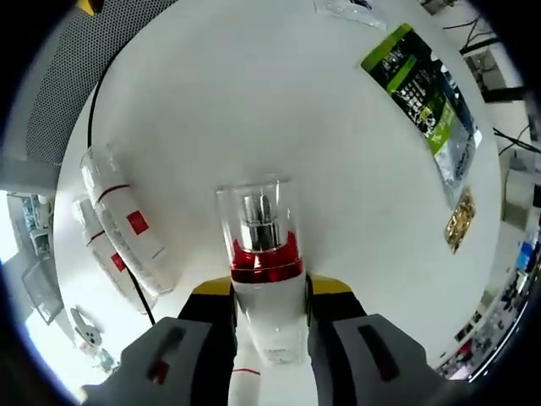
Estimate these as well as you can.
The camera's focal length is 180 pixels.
the spot at pixel column 288, row 293 distance from viewpoint: 0.086 m
the spot at pixel column 355, row 123 camera depth: 0.098 m
camera depth of the spot at pixel column 368, row 199: 0.110 m
range to the spot at pixel column 219, row 76: 0.092 m
camera range to the spot at pixel column 271, row 311: 0.086 m
the spot at pixel column 210, row 285 camera range: 0.091 m
the spot at pixel column 164, row 206 z-depth: 0.111 m
range the spot at pixel column 164, row 206 to the spot at pixel column 368, row 199: 0.143 m
